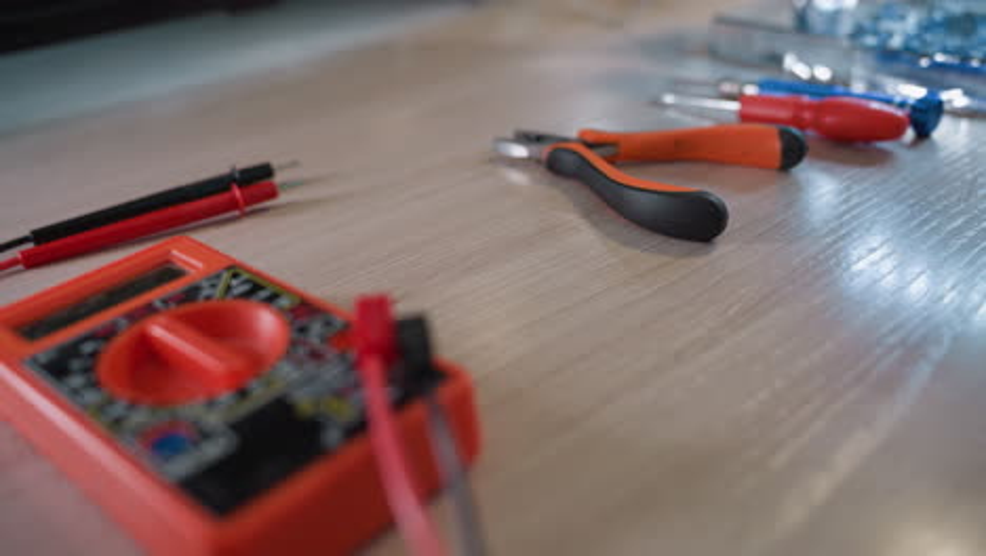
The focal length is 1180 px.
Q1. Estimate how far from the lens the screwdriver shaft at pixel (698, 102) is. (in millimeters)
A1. Around 527 mm.

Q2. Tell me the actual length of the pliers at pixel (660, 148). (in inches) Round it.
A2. I'd put the pliers at pixel (660, 148) at 4 in.

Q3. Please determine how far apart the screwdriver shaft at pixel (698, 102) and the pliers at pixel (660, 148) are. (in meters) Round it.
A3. Best guess: 0.08 m.

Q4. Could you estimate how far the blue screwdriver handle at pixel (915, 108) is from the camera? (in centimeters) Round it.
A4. Its depth is about 48 cm.

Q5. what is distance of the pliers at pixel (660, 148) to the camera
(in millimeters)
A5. 462 mm or so.

